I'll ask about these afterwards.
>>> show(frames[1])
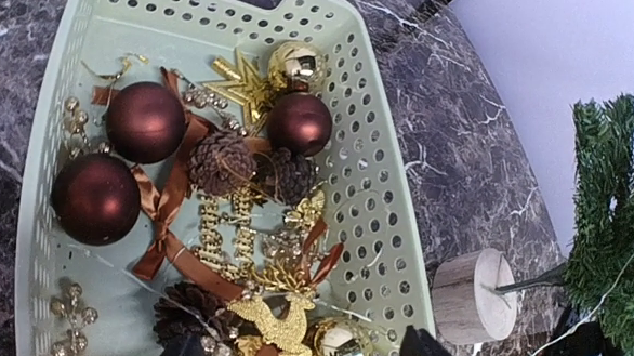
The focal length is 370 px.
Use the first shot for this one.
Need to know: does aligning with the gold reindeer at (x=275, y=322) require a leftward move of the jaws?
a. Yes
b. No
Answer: a. Yes
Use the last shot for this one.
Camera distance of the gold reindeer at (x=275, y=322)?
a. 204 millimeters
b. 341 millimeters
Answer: a. 204 millimeters
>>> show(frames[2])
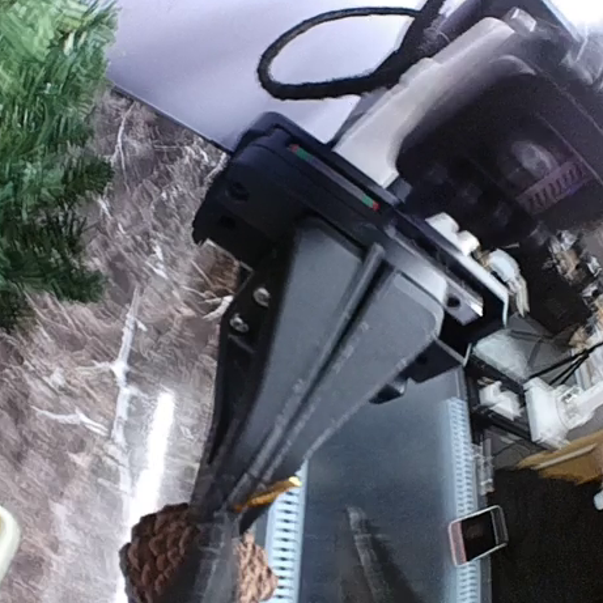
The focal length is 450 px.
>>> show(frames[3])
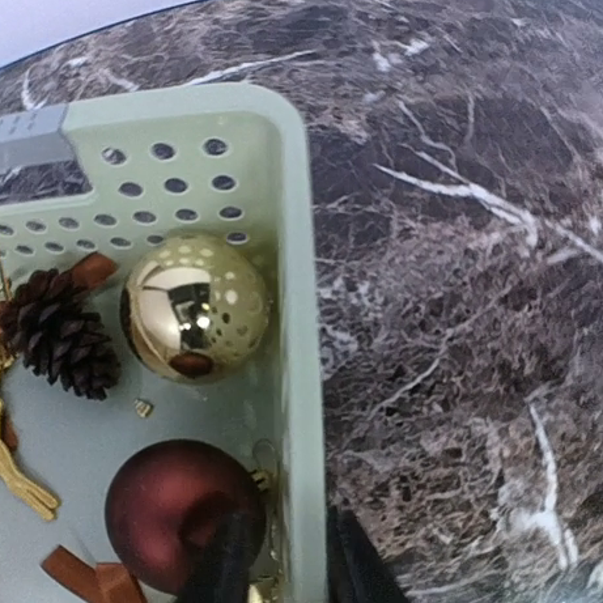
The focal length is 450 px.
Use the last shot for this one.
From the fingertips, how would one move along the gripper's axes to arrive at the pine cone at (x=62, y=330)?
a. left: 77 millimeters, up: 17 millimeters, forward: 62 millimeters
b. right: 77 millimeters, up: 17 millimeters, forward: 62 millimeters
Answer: a. left: 77 millimeters, up: 17 millimeters, forward: 62 millimeters
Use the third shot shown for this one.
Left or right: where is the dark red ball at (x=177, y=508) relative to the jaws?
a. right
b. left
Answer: b. left
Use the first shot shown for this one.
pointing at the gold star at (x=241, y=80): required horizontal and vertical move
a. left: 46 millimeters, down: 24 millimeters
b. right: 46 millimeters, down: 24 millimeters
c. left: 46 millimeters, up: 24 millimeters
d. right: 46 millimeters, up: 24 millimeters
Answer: c. left: 46 millimeters, up: 24 millimeters
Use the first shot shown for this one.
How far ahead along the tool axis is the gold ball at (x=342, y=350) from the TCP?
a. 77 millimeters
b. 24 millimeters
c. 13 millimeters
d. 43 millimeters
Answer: a. 77 millimeters
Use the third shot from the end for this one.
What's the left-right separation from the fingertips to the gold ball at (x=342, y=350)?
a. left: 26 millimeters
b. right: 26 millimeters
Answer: b. right: 26 millimeters
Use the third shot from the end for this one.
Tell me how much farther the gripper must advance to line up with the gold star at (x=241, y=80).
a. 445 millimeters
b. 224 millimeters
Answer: b. 224 millimeters
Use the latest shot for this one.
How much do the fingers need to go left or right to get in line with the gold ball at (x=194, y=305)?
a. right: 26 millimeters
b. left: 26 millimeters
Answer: b. left: 26 millimeters
